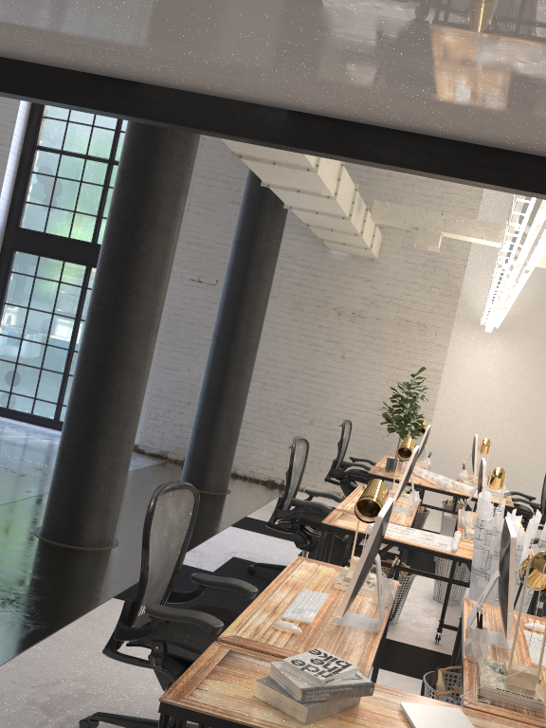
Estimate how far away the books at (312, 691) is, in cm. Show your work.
Edges: (269, 676), (373, 691)
True size ≈ 31.3 cm
Size in pixels = sqrt((373 - 269)^2 + (691 - 676)^2) = 105 px
Focal length ≈ 840 px
Distance from the camera = focal length * true size / size in pixels = 840 * 31.3 / 105 = 250.4 cm
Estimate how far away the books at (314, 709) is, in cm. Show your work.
Edges: (256, 681), (358, 704)
True size ≈ 31.0 cm
Size in pixels = sqrt((358 - 256)^2 + (704 - 681)^2) = 105 px
Distance from the camera = focal length * true size / size in pixels = 840 * 31.0 / 105 = 248.0 cm
